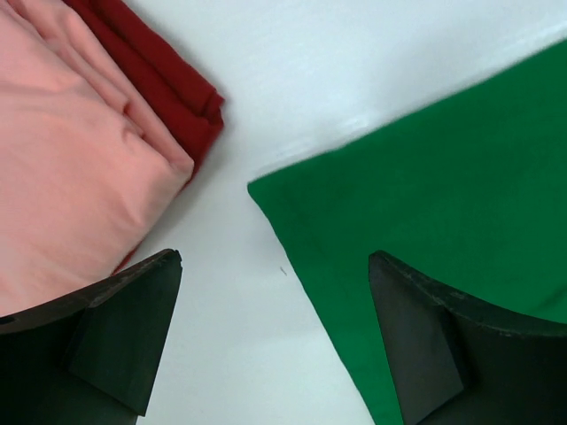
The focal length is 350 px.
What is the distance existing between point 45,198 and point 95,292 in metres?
0.142

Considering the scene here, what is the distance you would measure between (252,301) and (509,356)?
0.673ft

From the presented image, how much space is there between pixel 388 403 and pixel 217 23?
267mm

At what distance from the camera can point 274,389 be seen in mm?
261

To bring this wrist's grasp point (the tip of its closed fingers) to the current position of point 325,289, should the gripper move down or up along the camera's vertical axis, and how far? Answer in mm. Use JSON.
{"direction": "down", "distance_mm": 31}

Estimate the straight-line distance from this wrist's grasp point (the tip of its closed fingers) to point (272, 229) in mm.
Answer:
80

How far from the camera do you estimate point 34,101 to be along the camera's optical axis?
18.4cm

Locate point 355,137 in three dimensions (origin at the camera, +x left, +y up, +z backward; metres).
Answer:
(-0.040, 0.046, -0.199)

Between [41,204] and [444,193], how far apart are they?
23.4 centimetres

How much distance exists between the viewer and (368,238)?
0.690 feet

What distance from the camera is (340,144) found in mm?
203

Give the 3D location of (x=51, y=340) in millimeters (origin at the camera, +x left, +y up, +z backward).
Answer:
(48, -25, -70)

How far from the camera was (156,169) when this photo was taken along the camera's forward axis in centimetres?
18.5

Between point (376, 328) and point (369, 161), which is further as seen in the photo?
point (376, 328)

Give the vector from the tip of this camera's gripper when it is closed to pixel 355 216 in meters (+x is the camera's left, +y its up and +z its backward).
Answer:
(-0.048, 0.017, -0.060)

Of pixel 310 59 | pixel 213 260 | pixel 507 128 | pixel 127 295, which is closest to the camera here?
pixel 127 295

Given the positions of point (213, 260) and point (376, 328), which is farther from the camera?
point (213, 260)

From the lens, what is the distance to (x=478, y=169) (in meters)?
0.183

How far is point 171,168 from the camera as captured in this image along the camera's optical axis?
0.611ft

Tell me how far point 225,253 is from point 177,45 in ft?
0.457

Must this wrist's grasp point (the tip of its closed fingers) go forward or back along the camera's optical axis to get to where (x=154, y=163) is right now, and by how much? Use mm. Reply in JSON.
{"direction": "forward", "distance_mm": 34}

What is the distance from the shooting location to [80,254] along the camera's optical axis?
212 mm

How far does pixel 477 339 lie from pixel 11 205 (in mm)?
250

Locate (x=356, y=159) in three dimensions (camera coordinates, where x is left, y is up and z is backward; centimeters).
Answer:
(-4.1, 3.3, -20.1)

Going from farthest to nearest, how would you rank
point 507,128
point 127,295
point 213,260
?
point 213,260
point 507,128
point 127,295

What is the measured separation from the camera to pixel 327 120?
20.2 centimetres

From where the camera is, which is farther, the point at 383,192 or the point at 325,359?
the point at 325,359
